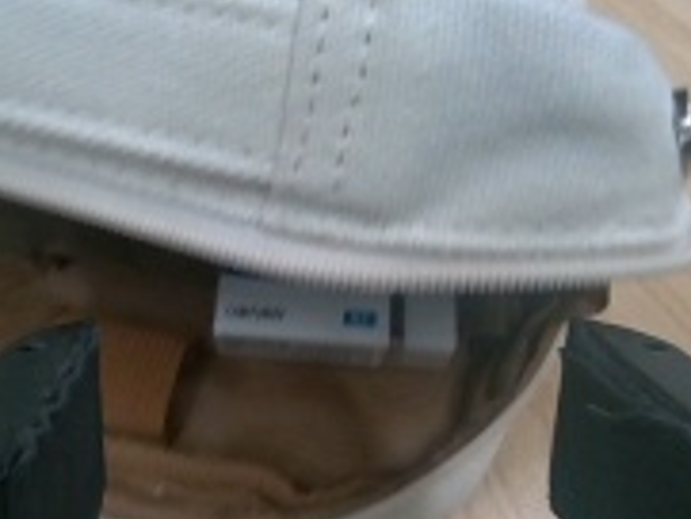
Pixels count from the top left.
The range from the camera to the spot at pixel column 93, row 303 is 157mm.
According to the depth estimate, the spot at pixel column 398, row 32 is 97mm from the camera.
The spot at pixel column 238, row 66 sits 99mm from the camera.
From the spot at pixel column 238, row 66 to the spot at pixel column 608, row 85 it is 44mm.
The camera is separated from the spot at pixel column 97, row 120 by 103mm.
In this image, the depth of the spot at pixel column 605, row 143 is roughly 105mm.
